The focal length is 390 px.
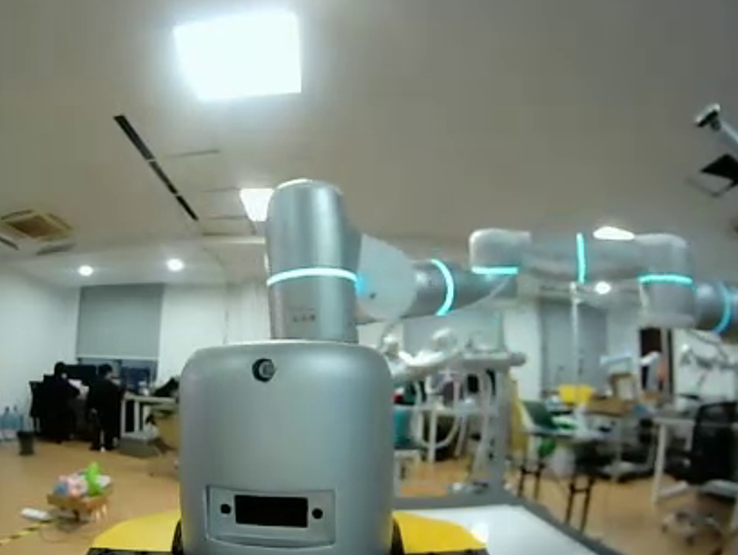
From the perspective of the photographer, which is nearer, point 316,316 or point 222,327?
point 316,316

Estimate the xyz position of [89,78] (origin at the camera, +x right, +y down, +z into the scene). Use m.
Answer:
(-1.452, -1.238, 1.541)

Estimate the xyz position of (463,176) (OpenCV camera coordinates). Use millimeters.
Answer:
(788, -839, 3038)

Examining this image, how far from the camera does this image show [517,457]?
3382 millimetres

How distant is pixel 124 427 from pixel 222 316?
7.008 feet

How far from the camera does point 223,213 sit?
11.553 ft

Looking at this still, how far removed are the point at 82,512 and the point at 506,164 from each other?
3.916 m

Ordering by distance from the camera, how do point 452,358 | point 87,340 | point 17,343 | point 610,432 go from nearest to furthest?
1. point 452,358
2. point 610,432
3. point 17,343
4. point 87,340

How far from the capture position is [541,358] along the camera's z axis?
16.183 feet

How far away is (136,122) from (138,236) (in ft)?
6.958

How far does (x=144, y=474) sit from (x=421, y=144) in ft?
12.879

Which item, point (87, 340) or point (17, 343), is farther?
point (87, 340)

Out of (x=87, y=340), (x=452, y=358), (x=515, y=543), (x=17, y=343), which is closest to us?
(x=515, y=543)

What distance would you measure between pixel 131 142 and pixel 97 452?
3762 mm

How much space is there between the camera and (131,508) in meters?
2.060

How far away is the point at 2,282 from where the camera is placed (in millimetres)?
3385

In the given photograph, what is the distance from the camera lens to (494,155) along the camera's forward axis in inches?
106.59

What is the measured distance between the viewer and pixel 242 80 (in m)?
1.836

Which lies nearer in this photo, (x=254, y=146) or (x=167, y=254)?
(x=254, y=146)

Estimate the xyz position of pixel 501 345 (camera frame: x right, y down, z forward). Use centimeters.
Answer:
(80.7, 37.5, 220.3)

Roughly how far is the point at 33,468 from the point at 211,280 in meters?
3.535

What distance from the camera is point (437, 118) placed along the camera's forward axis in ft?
7.734

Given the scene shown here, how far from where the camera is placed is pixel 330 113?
2.290 meters
